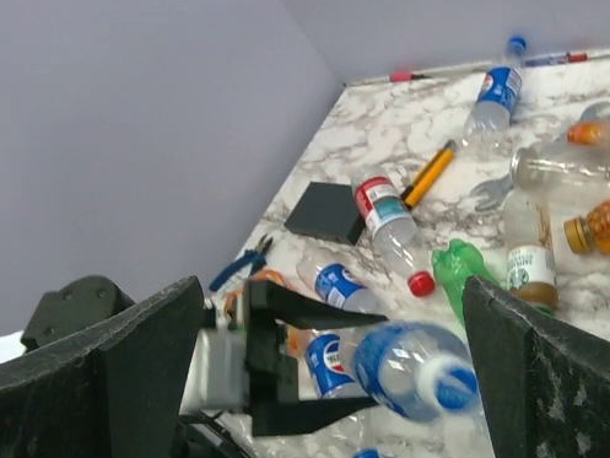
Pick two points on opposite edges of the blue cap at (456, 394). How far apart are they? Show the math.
Actual size ≈ 2.2 cm
Edges: (456, 367), (456, 411)
Apparent size = 411 − 367 = 44 px
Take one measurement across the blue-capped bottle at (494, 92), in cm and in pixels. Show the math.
Actual size ≈ 5.4 cm
Edges: (481, 87), (515, 101)
Apparent size = √((515 − 481)² + (101 − 87)²) = 37 px
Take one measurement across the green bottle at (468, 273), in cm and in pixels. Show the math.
Actual size ≈ 5.2 cm
Edges: (444, 288), (483, 265)
Apparent size = √((483 − 444)² + (288 − 265)²) = 45 px
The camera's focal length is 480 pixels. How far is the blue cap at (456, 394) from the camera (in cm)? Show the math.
Depth = focal length × actual size ÷ apparent size = 480 × 2.2 ÷ 44 = 24.0 cm
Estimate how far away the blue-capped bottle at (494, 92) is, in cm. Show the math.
Depth = focal length × actual size ÷ apparent size = 480 × 5.4 ÷ 37 = 70.1 cm
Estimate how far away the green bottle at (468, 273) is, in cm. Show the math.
Depth = focal length × actual size ÷ apparent size = 480 × 5.2 ÷ 45 = 55.5 cm
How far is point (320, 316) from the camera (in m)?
0.363
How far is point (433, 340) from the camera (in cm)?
27.6
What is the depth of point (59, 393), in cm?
7.7
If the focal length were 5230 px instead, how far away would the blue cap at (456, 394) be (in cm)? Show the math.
Depth = focal length × actual size ÷ apparent size = 5230 × 2.2 ÷ 44 = 261.5 cm
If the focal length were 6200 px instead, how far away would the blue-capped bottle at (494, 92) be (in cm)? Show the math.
Depth = focal length × actual size ÷ apparent size = 6200 × 5.4 ÷ 37 = 904.9 cm
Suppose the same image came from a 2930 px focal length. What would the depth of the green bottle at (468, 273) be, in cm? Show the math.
Depth = focal length × actual size ÷ apparent size = 2930 × 5.2 ÷ 45 = 338.6 cm
